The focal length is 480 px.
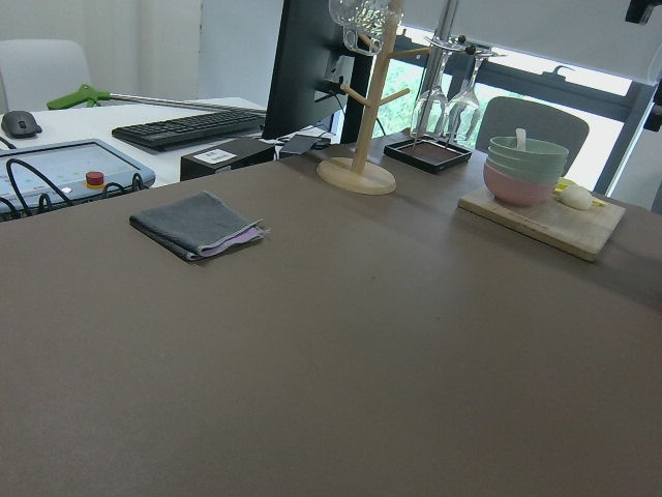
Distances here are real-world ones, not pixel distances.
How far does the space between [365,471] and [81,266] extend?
13.84 inches

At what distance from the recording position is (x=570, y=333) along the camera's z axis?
562 millimetres

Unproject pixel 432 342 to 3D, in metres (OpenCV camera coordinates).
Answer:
(0.105, 0.094, 0.499)

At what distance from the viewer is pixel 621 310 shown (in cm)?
63.6

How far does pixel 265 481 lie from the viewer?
1.076ft

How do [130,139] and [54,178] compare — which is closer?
[54,178]

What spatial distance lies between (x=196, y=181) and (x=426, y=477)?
545 millimetres

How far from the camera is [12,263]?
48.0cm

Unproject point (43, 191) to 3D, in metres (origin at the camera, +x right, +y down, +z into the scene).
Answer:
(-0.451, -0.095, 0.753)

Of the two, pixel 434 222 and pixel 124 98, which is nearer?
pixel 434 222

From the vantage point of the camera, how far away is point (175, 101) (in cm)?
145.2

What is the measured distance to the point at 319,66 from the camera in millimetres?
973

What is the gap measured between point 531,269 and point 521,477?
1.247ft

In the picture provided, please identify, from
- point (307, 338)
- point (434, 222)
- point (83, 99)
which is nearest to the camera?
point (307, 338)

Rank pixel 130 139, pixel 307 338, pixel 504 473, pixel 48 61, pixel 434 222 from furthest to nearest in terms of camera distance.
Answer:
pixel 48 61 > pixel 130 139 > pixel 434 222 > pixel 307 338 > pixel 504 473

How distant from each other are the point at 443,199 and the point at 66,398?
2.252 ft

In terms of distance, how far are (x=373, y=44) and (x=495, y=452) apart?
62.1 cm

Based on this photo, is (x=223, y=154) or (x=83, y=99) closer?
(x=223, y=154)

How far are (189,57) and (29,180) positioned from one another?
1.666 meters

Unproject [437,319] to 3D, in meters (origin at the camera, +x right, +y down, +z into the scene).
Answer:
(0.117, 0.076, 0.536)

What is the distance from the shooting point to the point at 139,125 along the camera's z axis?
3.792 ft

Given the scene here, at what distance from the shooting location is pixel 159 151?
3.577 feet

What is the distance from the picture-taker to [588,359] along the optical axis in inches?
20.59
